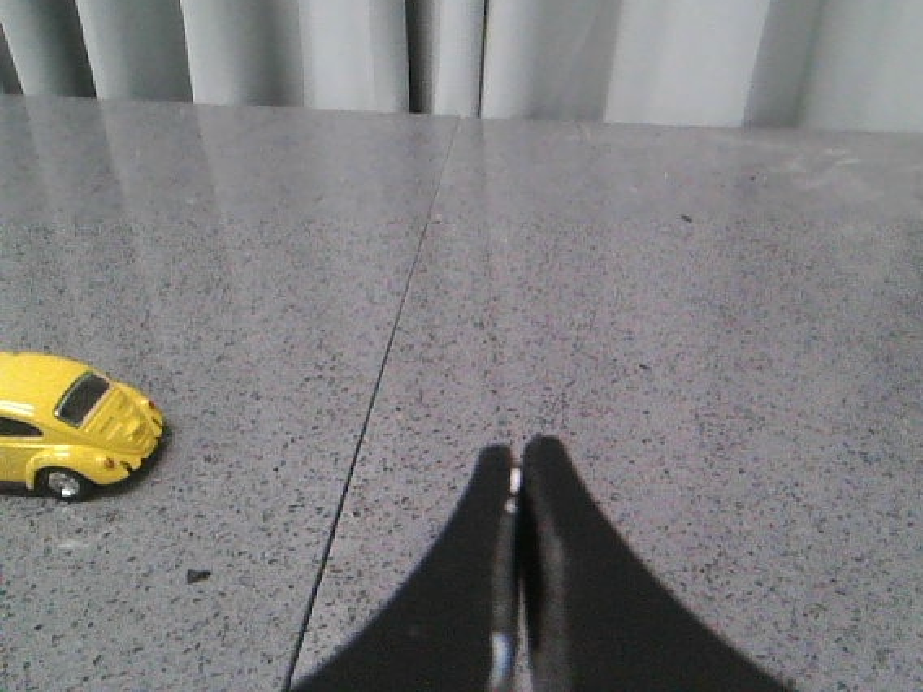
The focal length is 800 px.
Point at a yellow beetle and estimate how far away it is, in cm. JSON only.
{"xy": [73, 424], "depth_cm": 29.2}
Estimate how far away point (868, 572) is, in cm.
28.0
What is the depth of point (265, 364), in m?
0.37
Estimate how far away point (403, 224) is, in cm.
50.2
